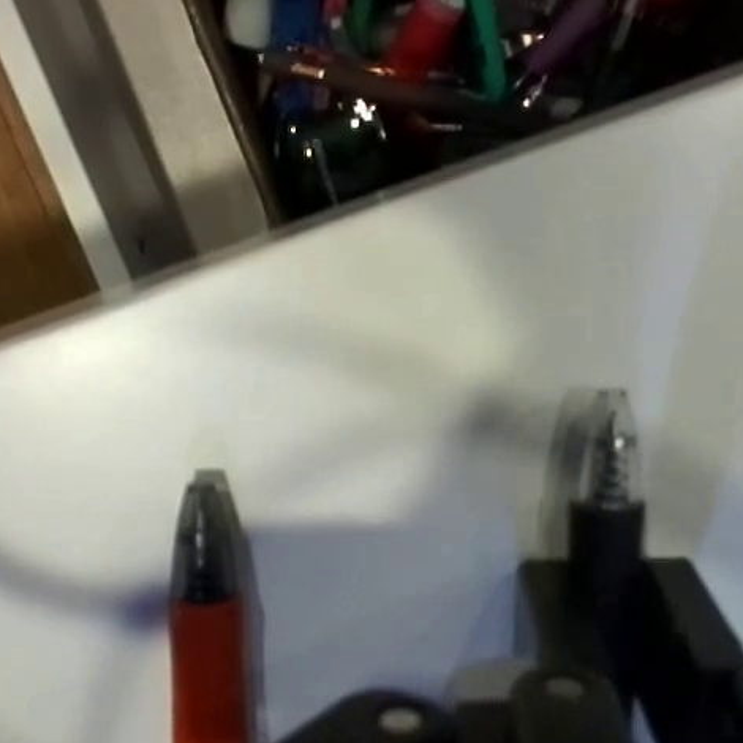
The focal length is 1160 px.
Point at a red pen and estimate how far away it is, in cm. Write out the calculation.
Location: (209, 694)
Edge pixels: (170, 641), (247, 638)
Span in the image = sqrt((247 - 170)^2 + (641 - 638)^2) = 77 px
Real span: about 1.0 cm
Depth = focal length * real span / span in the image = 1160 * 1.0 / 77 = 15.1 cm
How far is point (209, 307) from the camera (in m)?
0.16
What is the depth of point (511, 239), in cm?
15.8
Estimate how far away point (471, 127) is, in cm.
46.2
